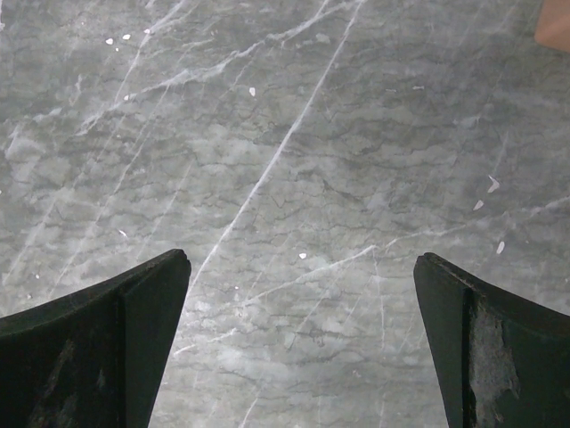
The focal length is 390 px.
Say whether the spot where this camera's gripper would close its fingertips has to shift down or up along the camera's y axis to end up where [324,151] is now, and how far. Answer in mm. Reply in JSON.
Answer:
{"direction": "up", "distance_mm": 58}

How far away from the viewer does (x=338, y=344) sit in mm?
254

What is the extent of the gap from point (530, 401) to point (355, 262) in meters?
0.18

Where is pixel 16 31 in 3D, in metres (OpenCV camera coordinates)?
(-0.165, -0.112, 0.250)

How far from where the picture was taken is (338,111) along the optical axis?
0.24 meters

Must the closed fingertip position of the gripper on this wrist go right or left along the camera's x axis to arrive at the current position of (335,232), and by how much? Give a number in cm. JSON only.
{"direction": "right", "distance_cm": 2.6}

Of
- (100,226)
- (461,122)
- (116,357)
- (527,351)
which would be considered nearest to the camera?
(527,351)

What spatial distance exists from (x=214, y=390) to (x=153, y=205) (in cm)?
12.9

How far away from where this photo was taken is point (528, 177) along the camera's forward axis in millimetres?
235

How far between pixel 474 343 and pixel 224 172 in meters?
0.19

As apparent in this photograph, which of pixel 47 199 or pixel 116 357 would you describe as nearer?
pixel 116 357

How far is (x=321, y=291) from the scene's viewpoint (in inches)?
9.90

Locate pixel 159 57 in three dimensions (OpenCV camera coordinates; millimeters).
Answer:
(-77, -97, 245)

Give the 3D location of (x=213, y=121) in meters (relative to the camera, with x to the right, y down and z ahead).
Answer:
(-0.044, -0.058, 0.246)

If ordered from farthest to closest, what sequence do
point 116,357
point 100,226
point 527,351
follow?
point 100,226
point 116,357
point 527,351

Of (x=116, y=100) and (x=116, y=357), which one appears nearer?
(x=116, y=357)

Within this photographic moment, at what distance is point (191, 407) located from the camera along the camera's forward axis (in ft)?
0.87

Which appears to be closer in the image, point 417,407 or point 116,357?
point 116,357

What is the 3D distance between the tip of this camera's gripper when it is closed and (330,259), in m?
0.10

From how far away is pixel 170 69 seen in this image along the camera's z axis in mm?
245

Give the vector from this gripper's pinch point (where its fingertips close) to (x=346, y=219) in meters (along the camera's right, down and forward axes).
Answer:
(0.033, -0.014, 0.097)

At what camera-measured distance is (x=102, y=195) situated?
25.6cm

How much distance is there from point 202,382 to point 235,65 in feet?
0.68

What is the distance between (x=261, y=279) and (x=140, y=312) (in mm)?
144

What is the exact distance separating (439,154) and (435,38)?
0.07 m

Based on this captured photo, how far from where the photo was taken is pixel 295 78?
0.788 feet

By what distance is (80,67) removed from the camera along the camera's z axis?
0.818ft
